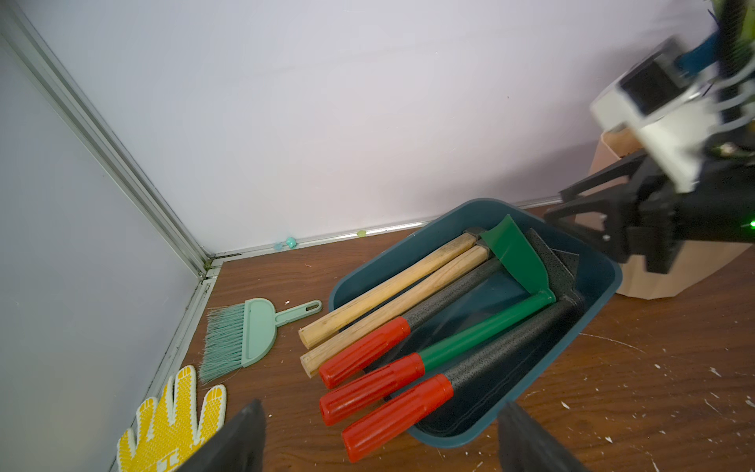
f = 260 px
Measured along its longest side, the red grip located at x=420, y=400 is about 10.8 centimetres.
